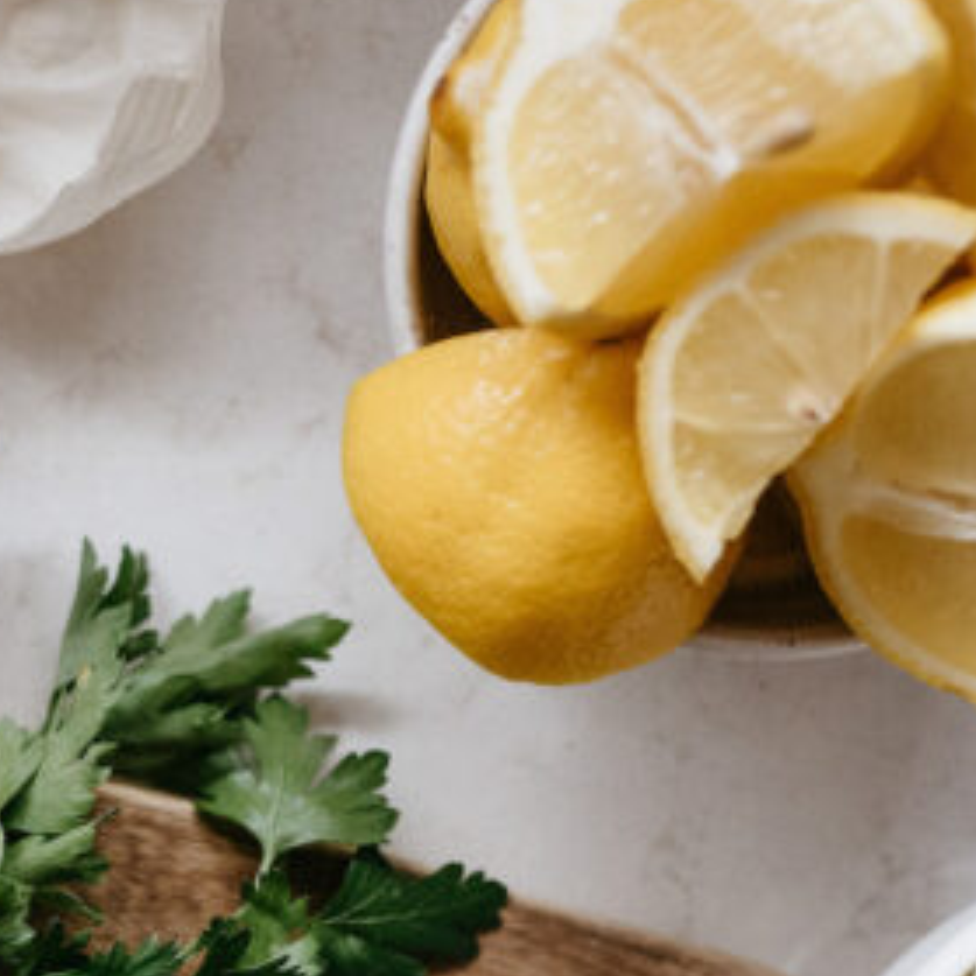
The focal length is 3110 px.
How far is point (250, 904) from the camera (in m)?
0.503
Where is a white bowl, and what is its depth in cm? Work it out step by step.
Location: (446, 313)
Edge pixels: (404, 124), (802, 655)
Size in pixels = sqrt((802 - 404)**2 + (655 - 124)**2) = 664 px
Real size ~ 10.3 cm
Depth = focal length * real size / size in pixels = 3110 * 10.3 / 664 = 48.2 cm
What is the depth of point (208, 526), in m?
0.534
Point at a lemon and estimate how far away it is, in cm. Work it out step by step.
Location: (519, 505)
Edge pixels: (407, 355), (638, 662)
Size in pixels = sqrt((638 - 407)**2 + (662 - 355)**2) = 384 px
Real size ~ 5.6 cm
Depth = focal length * real size / size in pixels = 3110 * 5.6 / 384 = 45.4 cm
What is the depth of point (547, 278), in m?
0.438
